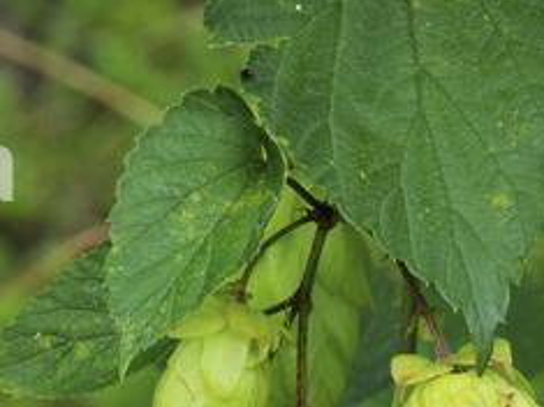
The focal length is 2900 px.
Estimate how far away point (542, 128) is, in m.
0.354
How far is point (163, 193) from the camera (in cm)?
36.0
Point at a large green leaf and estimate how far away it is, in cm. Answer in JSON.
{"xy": [188, 213], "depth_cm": 35.9}
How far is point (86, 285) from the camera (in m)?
0.391
